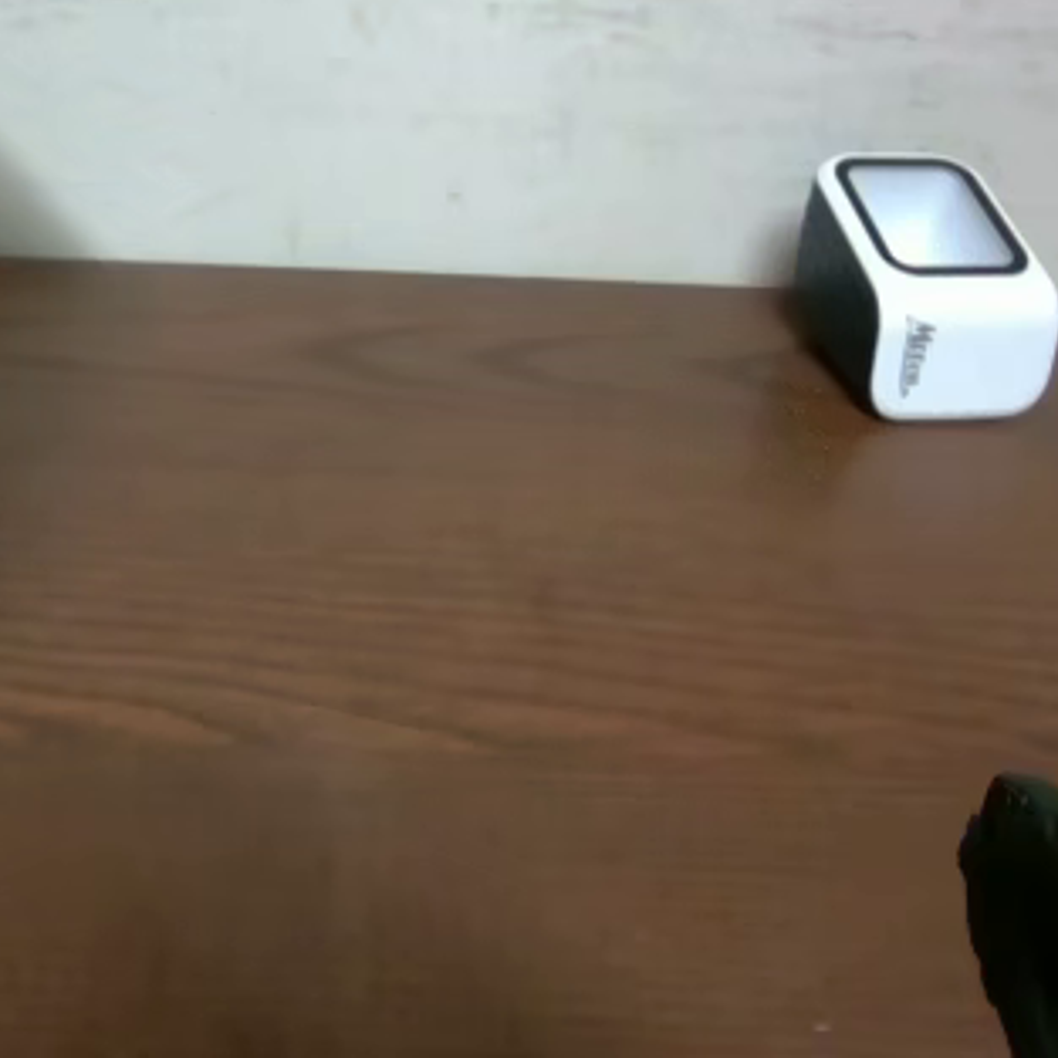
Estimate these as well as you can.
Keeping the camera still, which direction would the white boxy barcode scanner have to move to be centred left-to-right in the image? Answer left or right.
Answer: Left.
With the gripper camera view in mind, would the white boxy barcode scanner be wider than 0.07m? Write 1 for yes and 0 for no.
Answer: 1
